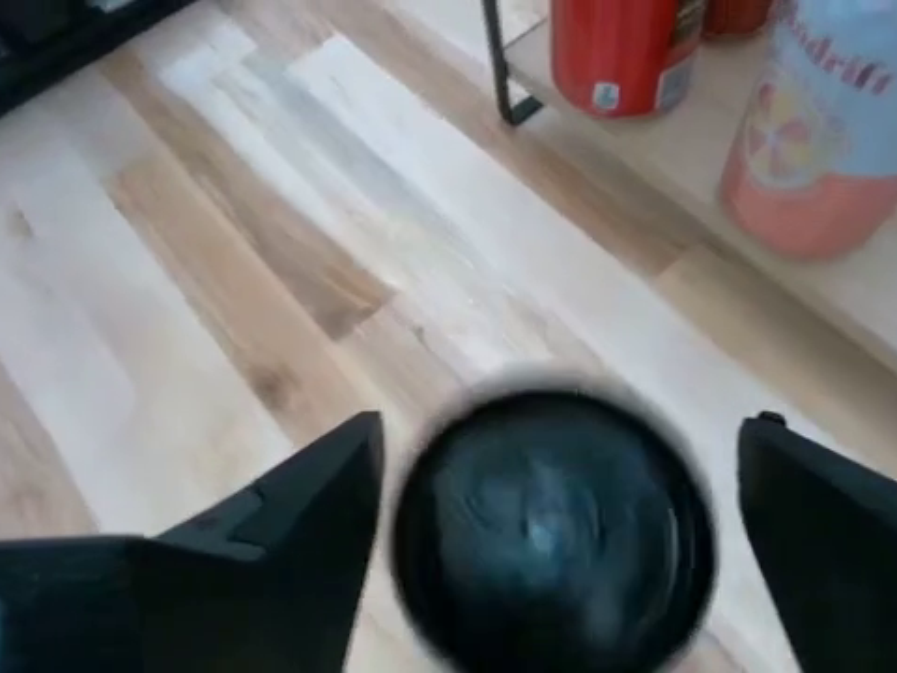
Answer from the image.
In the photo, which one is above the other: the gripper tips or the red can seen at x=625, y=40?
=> The red can seen at x=625, y=40
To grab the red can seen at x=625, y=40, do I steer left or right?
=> Right
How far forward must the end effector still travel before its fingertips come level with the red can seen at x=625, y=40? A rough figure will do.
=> 0.17m
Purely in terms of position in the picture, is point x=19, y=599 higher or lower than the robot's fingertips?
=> Lower
